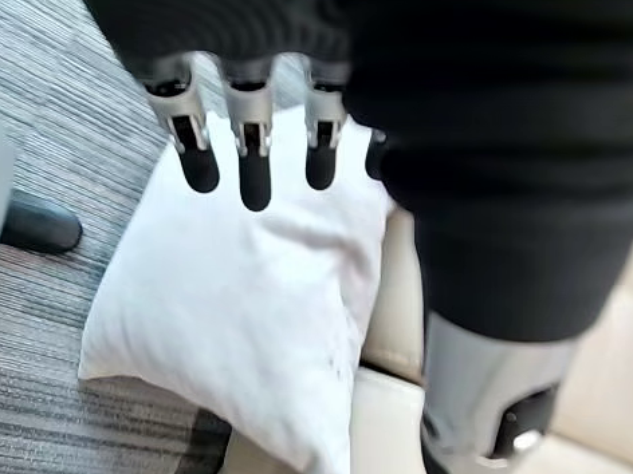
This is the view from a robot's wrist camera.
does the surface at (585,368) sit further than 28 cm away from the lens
Yep.
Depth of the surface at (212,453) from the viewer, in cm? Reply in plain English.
The depth of the surface at (212,453) is 62.6 cm.
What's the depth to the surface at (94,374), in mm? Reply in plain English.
The surface at (94,374) lies at roughly 512 mm from the camera.
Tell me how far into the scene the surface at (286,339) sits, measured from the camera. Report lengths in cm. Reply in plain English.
The estimated depth of the surface at (286,339) from the camera is 36.0 cm.
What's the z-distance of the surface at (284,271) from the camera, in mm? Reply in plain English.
The estimated depth of the surface at (284,271) from the camera is 384 mm.
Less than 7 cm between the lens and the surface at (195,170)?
Nope.
